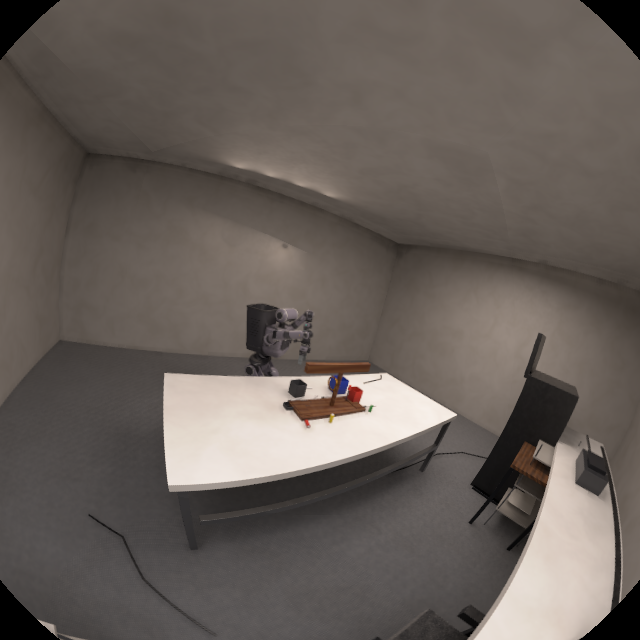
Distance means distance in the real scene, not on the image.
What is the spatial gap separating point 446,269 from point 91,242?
6.112 m

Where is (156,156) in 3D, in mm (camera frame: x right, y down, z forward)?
(-2266, -2266, 2388)

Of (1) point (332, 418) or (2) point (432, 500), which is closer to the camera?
(1) point (332, 418)

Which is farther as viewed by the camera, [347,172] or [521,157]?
[347,172]

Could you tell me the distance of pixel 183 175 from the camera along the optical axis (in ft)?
9.403

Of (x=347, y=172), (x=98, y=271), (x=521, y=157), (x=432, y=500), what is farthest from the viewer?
(x=98, y=271)

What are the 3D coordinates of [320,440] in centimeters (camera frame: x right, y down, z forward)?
(0.3, 72.2, 137.0)

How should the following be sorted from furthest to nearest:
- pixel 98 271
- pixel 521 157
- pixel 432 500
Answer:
pixel 98 271 → pixel 432 500 → pixel 521 157

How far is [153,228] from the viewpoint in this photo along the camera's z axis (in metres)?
2.885

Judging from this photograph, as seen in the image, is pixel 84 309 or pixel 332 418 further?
pixel 84 309

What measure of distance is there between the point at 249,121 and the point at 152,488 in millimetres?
3036

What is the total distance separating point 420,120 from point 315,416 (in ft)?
6.996

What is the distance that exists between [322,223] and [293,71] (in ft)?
11.055

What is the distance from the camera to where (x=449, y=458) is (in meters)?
2.446

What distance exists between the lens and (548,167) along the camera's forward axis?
96.0cm

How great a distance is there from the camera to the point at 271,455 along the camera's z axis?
3.731 feet

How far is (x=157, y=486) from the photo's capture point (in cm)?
126.3

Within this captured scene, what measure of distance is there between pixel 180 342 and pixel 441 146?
13.713ft

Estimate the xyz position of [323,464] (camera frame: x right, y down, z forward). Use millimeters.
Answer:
(19, 765, 1164)

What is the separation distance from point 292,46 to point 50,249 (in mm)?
3601

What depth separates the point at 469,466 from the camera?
228.8 centimetres

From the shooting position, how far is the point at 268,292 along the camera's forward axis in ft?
13.620

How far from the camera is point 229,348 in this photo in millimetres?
4045
